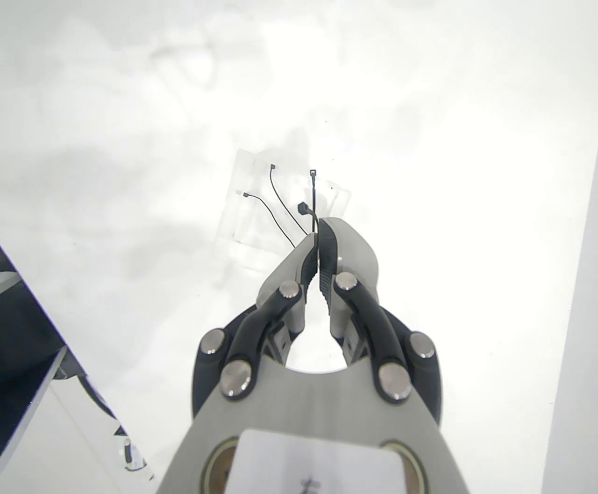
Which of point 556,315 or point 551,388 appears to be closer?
point 556,315

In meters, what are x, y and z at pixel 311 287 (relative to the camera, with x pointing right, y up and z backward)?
(-0.006, -0.062, -0.231)

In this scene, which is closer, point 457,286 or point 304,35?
point 304,35

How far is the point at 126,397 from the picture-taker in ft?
0.844

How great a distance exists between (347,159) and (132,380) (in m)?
0.357

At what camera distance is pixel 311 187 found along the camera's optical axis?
0.664 ft

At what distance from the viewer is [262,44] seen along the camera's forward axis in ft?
0.561

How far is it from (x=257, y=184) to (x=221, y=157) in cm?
4.0

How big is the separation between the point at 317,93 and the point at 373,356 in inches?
7.82

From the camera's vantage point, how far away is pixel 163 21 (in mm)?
163

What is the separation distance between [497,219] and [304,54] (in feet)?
0.805

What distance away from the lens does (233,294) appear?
22.9 centimetres

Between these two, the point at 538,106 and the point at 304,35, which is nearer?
the point at 304,35

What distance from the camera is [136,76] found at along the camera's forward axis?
0.172 meters

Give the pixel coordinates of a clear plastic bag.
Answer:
(240,225)

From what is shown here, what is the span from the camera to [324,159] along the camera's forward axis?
19.6cm

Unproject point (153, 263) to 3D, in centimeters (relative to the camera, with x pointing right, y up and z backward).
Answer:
(-16.9, -3.3, -21.4)

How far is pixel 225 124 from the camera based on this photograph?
185 mm
